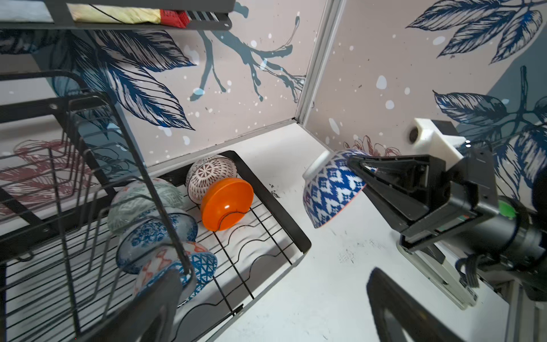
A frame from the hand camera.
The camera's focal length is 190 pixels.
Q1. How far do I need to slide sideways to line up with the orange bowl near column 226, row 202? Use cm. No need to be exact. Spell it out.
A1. Left: nine centimetres

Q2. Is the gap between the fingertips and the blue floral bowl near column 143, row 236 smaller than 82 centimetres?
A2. Yes

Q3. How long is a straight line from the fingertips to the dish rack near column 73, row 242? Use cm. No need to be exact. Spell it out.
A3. Forty-three centimetres

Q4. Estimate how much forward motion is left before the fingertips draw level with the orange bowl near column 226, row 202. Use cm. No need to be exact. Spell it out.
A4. Twenty-seven centimetres

